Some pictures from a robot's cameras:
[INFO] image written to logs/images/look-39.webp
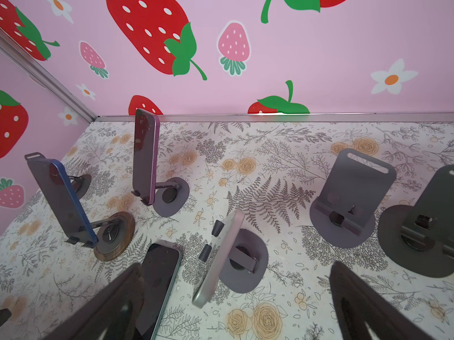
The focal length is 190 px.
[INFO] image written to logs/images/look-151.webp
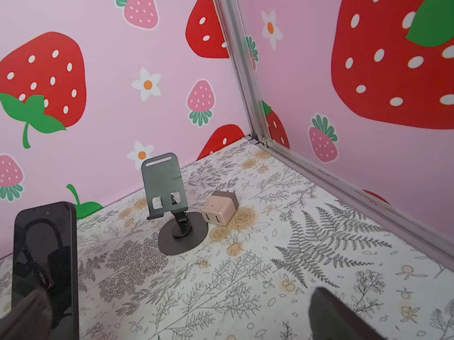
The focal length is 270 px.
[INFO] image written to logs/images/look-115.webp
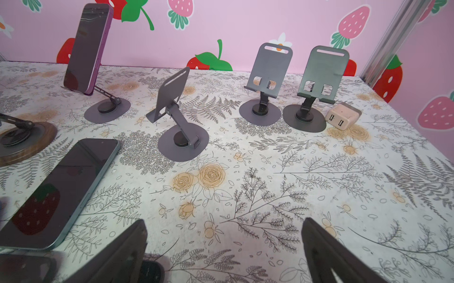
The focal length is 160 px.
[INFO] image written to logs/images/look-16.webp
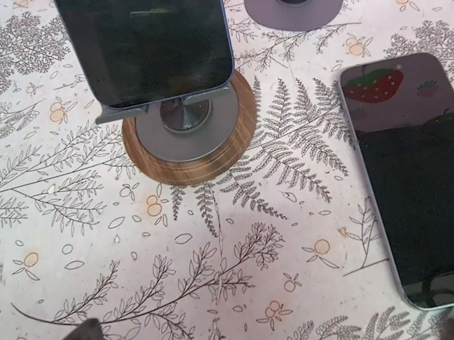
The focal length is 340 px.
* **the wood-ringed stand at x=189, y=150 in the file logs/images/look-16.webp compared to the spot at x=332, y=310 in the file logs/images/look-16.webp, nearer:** The spot at x=332, y=310 in the file logs/images/look-16.webp.
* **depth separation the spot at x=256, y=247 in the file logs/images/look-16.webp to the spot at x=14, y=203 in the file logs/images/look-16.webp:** 45 millimeters.
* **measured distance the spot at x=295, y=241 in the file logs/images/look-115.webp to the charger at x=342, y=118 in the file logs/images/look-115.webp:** 225 millimeters.
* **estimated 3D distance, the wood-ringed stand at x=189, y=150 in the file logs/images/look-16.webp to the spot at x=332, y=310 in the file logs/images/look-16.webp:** 123 millimeters.
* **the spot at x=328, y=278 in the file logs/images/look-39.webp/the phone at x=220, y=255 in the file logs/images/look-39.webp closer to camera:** The phone at x=220, y=255 in the file logs/images/look-39.webp.
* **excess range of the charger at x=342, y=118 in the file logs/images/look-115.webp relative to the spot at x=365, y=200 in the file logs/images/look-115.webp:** 80 millimeters.
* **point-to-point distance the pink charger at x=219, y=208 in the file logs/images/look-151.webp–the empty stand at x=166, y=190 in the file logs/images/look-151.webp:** 82 millimeters.
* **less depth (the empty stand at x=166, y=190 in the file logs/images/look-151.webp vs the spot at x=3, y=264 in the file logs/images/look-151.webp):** The empty stand at x=166, y=190 in the file logs/images/look-151.webp.
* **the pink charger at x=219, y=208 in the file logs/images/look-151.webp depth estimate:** 396 millimeters.
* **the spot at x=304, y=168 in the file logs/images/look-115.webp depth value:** 241 millimeters.
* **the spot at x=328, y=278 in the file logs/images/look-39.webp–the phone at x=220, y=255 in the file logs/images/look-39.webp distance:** 198 millimeters.
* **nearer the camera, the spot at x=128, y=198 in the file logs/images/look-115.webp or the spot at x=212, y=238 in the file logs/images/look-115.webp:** The spot at x=212, y=238 in the file logs/images/look-115.webp.
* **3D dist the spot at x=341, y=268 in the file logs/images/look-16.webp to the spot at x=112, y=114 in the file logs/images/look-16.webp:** 144 millimeters.
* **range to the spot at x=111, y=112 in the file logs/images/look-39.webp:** 708 millimeters.
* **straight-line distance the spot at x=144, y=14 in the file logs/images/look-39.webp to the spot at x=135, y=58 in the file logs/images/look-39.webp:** 117 millimeters.
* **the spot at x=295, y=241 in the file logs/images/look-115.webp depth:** 177 millimeters.
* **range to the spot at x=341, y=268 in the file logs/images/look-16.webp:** 189 millimeters.
